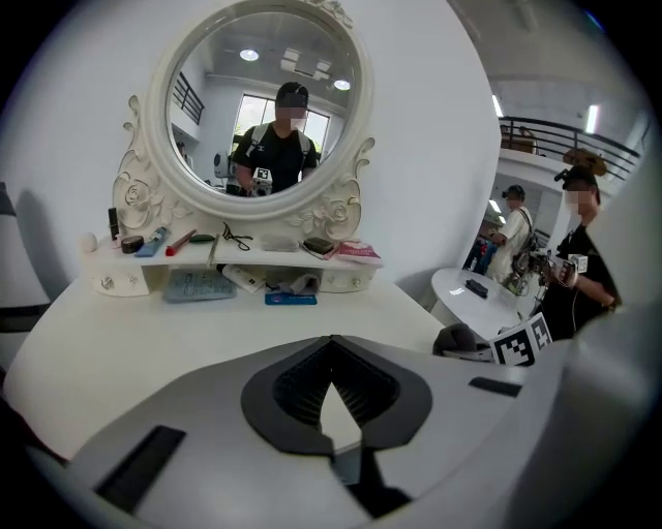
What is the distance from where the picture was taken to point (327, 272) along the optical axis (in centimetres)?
36.7

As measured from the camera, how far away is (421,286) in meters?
0.922

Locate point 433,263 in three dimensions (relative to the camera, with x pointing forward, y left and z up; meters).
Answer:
(0.865, -0.641, -0.012)

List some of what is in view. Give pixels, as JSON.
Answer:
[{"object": "table", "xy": [155, 340]}]

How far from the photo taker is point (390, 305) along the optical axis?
16.14 inches

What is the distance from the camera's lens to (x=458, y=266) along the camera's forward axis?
1.118 meters

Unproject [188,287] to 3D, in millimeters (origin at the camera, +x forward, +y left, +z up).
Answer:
(257, 294, -53)

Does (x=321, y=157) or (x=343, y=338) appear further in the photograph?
(x=321, y=157)

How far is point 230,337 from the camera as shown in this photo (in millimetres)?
216

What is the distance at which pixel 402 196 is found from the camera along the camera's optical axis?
522mm

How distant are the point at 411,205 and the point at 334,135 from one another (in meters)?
0.389

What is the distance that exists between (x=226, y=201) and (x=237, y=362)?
1.116ft

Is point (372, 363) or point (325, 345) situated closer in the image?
point (372, 363)

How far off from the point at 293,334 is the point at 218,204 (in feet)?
1.016

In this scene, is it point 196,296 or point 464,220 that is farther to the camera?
point 464,220

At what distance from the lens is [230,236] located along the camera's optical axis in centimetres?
31.3

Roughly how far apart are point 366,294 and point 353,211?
0.246 m

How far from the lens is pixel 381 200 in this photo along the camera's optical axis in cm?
49.6
